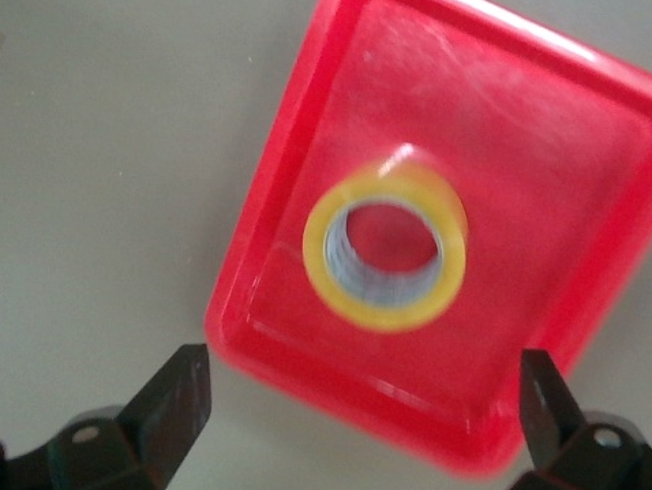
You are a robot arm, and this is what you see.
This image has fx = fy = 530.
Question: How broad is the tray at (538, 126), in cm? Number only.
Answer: 26.5

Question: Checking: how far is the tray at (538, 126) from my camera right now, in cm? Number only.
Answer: 36.9

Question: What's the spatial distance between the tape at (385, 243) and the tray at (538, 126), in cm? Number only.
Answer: 14.5

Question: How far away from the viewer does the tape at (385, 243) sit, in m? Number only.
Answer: 0.409

